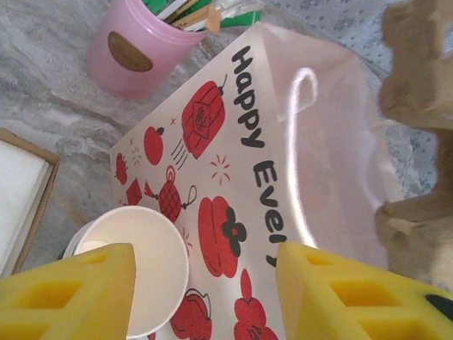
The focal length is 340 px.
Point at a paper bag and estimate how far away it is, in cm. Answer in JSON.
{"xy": [264, 154], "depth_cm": 19.5}
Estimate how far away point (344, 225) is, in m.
0.263
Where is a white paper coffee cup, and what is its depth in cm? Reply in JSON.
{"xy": [142, 227], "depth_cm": 27.1}
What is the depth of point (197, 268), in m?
0.253
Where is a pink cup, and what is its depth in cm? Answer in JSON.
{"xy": [137, 49], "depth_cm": 35.8}
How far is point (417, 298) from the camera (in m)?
0.061
